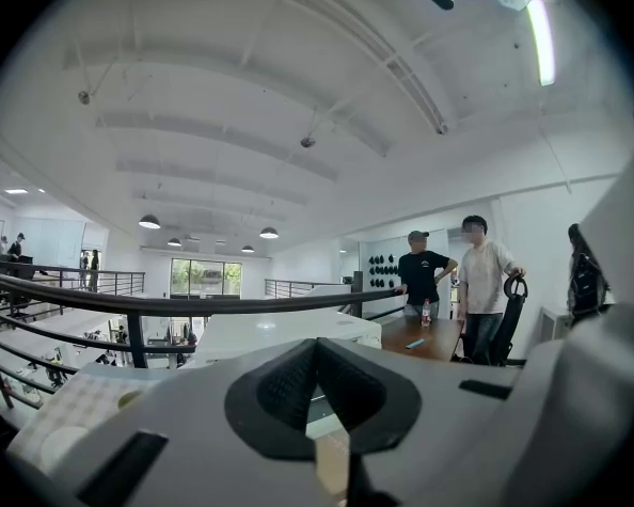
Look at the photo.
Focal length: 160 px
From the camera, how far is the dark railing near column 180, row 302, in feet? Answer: Approximately 1.9 ft.
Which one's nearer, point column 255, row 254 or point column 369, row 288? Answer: Point column 369, row 288 is closer.
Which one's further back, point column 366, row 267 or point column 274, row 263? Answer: The more distant is point column 274, row 263.
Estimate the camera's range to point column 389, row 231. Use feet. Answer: Somewhere near 13.2 ft.
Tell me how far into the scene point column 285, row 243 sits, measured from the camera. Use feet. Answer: The camera is 18.9 ft from point column 285, row 243.
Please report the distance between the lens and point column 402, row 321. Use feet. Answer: Estimated at 4.5 ft.
